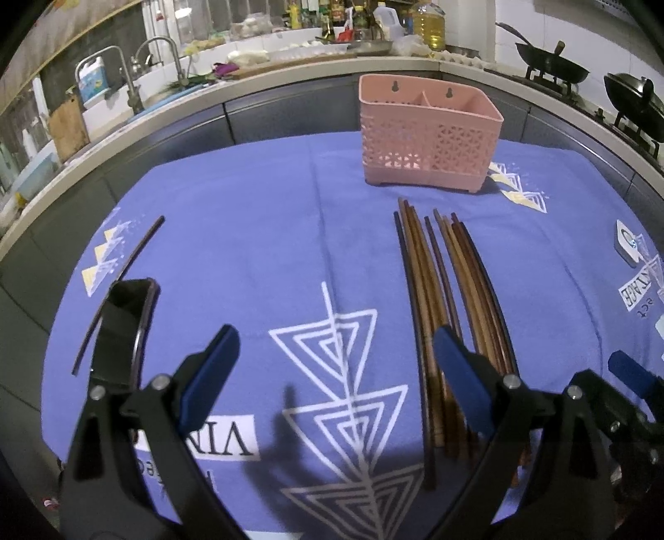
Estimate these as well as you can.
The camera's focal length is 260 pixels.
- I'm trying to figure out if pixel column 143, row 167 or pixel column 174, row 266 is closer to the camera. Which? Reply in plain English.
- Of pixel column 143, row 167 and pixel column 174, row 266, the lower depth value goes to pixel column 174, row 266.
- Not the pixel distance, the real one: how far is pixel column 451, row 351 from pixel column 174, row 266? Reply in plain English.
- The distance of pixel column 451, row 351 from pixel column 174, row 266 is about 26.3 cm.
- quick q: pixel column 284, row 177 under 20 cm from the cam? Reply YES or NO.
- NO
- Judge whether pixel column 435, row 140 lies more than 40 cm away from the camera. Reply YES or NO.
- NO
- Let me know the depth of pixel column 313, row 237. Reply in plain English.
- Relative to the camera, pixel column 313, row 237 sits at a depth of 24.6 cm.
